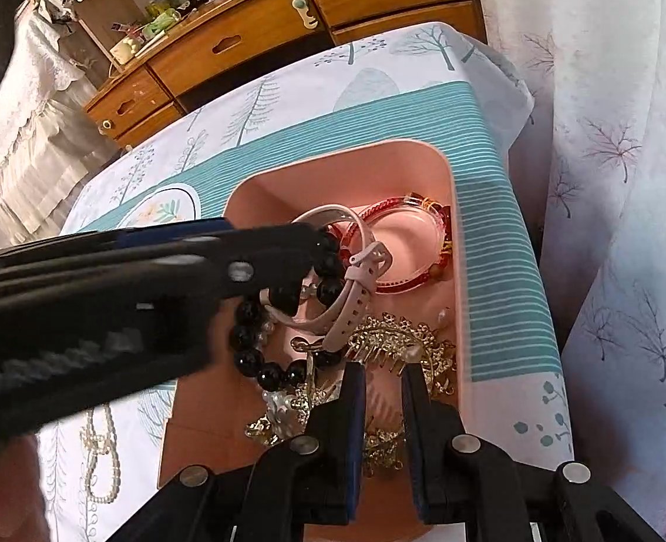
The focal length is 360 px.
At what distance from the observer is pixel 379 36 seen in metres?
0.356

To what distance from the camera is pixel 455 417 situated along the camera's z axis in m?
0.088

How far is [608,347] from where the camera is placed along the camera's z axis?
282mm

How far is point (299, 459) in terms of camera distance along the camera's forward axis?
0.237 feet

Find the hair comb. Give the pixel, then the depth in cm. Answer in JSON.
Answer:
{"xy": [401, 340], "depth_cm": 15.9}

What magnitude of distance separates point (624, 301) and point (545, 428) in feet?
0.654

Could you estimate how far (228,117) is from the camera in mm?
389

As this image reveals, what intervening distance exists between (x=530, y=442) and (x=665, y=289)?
16.7 centimetres

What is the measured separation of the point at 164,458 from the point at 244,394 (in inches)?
2.33

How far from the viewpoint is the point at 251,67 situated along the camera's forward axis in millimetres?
830

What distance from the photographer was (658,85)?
115 millimetres

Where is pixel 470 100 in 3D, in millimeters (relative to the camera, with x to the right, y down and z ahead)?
(100, -131, 237)

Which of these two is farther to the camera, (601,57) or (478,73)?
(478,73)

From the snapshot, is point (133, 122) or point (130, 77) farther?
point (133, 122)

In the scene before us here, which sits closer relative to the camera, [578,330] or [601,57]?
[601,57]

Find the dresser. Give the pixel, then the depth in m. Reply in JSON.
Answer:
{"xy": [366, 7], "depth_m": 0.659}

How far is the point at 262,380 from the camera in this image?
17.2cm

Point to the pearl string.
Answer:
(101, 463)

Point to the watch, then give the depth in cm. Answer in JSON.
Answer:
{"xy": [360, 284], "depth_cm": 15.8}

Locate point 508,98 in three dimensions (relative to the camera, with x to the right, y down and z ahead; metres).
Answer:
(0.208, -0.217, 0.368)

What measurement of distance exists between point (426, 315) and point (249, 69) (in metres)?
0.913
